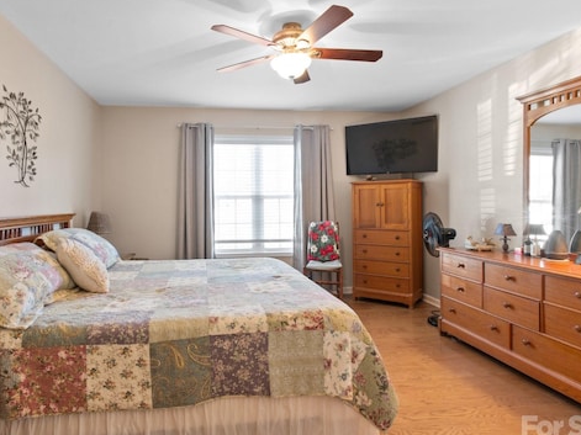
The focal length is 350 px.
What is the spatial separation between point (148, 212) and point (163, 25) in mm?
2467

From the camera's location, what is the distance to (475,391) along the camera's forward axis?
2446 millimetres

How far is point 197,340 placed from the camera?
152 cm

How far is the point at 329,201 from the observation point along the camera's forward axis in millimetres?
4711

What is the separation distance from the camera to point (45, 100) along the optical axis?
8.99ft

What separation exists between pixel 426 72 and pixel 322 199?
184 cm

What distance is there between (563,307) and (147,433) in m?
2.47

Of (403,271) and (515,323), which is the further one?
(403,271)

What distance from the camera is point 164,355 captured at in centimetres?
147

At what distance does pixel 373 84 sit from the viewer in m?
3.83

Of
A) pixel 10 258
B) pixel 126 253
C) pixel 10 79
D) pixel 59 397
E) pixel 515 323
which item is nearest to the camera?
pixel 59 397

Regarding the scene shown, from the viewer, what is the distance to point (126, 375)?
1432mm

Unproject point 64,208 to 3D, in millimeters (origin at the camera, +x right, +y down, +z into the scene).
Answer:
(-2139, -83, 3115)

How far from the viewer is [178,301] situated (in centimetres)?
183

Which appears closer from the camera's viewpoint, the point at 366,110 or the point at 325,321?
the point at 325,321

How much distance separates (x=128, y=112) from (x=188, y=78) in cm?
131

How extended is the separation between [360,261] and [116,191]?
3.22m

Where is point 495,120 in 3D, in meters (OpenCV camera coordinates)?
(1.92, -0.92, 3.59)

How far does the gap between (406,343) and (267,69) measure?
279 cm

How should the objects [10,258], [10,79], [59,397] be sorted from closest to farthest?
[59,397], [10,258], [10,79]

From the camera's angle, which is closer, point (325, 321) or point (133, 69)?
point (325, 321)

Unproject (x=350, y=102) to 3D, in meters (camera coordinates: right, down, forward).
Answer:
(0.72, -1.41, 4.47)

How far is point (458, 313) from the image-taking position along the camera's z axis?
10.6 feet
